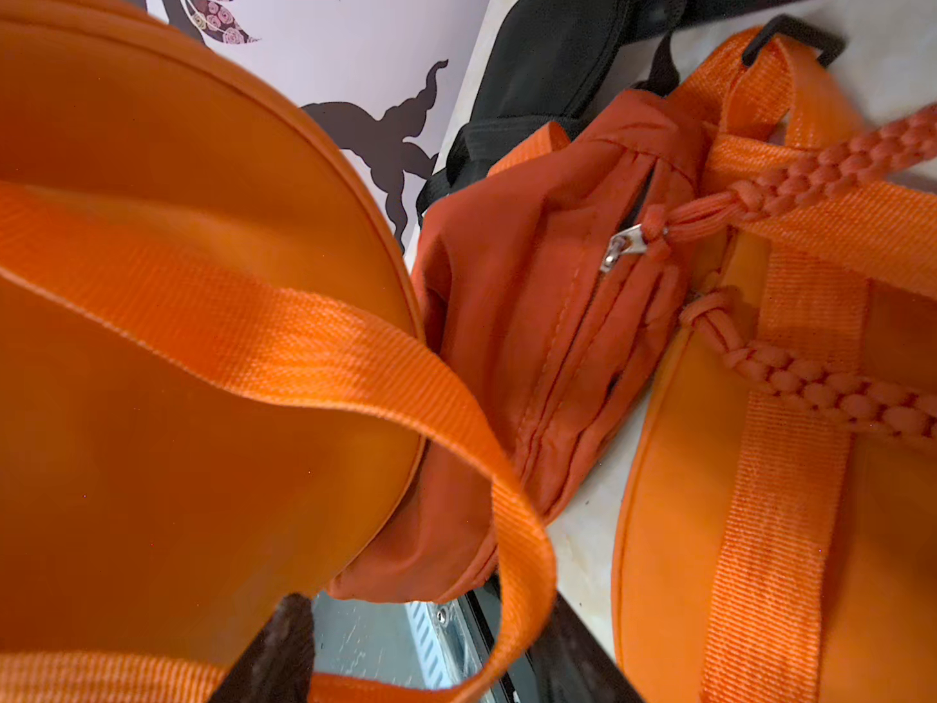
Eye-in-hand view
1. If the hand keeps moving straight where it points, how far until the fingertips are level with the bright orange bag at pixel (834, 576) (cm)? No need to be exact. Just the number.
2
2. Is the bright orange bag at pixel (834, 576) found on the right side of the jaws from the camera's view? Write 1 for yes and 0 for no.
1
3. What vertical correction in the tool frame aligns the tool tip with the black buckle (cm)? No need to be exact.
up by 12
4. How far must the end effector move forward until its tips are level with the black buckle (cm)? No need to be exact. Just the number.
13
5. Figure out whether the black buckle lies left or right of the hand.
right
